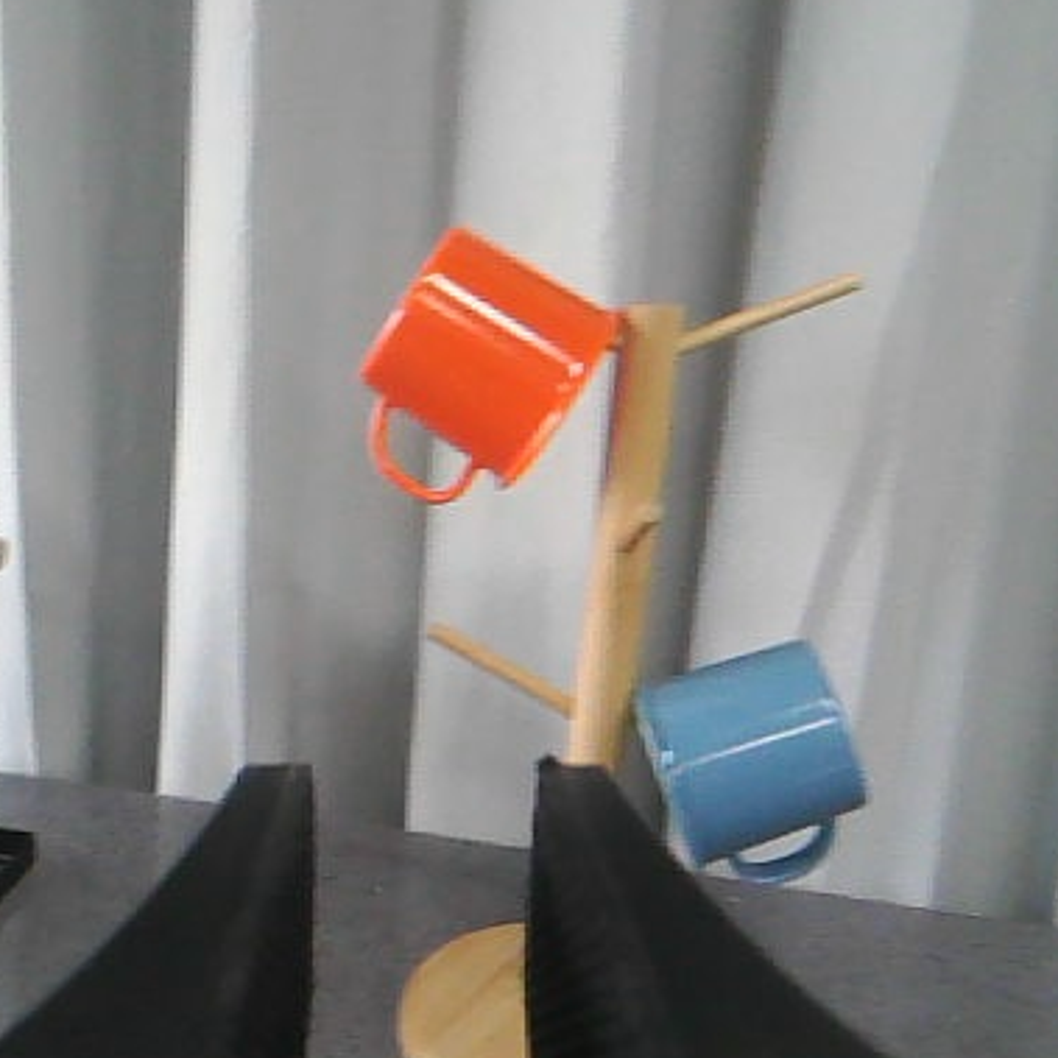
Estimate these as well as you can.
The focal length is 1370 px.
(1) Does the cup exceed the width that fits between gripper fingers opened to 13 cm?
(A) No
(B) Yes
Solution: A
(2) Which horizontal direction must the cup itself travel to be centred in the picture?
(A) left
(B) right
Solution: A
